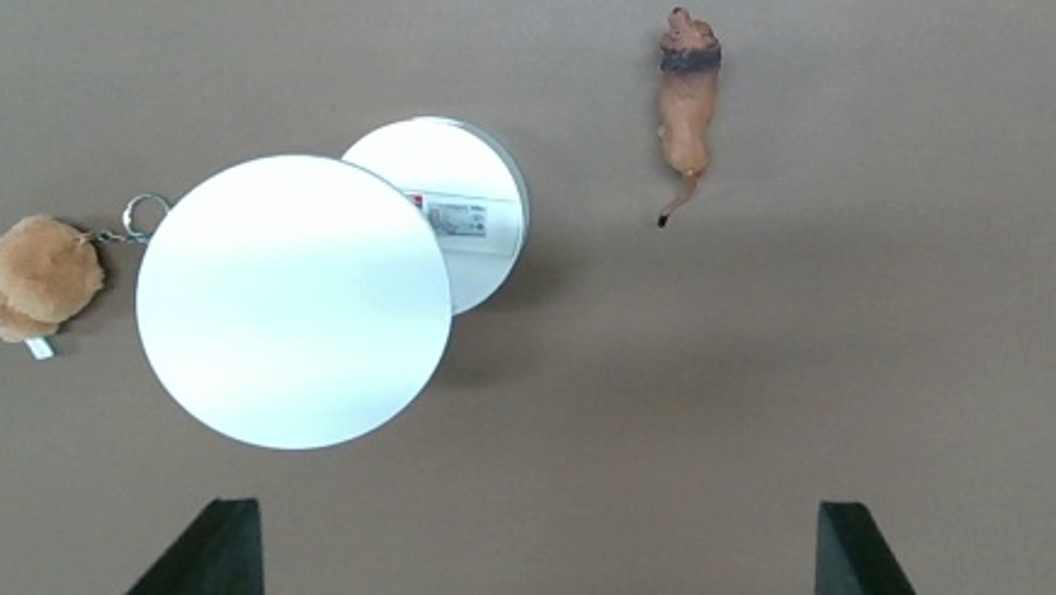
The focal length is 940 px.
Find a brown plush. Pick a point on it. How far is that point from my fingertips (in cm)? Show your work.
Where the fingertips would meet: pixel (543, 524), depth ≈ 16.4 cm
Brown plush: pixel (37, 278), depth ≈ 54.9 cm
Forward = object depth - fingertip depth = 54.9 - 16.4 = 38.5 cm
Right of the fingertips ≈ -32.2 cm
Down from the fingertips ≈ 0.2 cm
Straight-line distance = sqrt(forward^2 + right^2 + down^2) = sqrt(38.5^2 + (-32.2)^2 + 0.2^2) = 50.2 cm
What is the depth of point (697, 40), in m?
0.49
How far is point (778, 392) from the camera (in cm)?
59.1
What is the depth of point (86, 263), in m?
0.57
